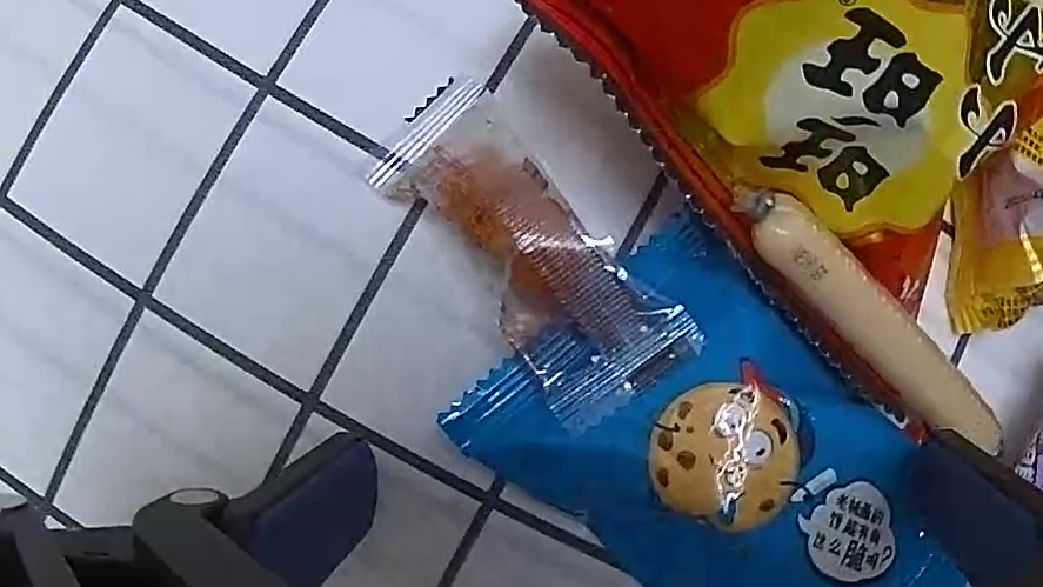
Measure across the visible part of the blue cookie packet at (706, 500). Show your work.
True span ~ 5.3 cm
Edges: (631, 573), (837, 375)
Span in the image = sqrt((837 - 631)**2 + (573 - 375)**2) = 286 px
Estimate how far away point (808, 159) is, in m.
0.15
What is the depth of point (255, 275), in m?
0.15
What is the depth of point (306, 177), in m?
0.16
